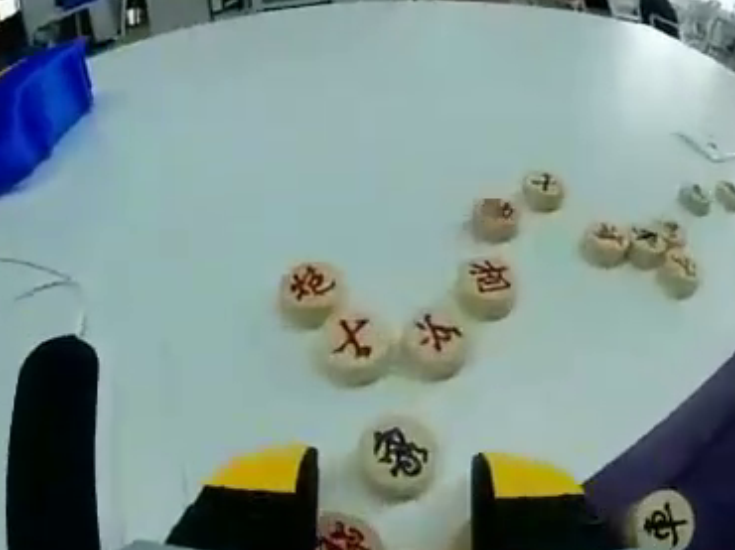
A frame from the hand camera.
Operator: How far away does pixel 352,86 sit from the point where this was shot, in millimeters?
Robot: about 343 mm
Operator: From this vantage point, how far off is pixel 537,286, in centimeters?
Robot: about 18.5 cm
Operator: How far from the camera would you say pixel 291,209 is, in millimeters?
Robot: about 224 mm
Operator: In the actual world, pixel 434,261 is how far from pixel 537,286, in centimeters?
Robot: about 5.1 cm
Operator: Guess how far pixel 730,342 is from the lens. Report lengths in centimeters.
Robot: about 15.6 cm
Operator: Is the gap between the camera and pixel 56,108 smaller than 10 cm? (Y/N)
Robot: N
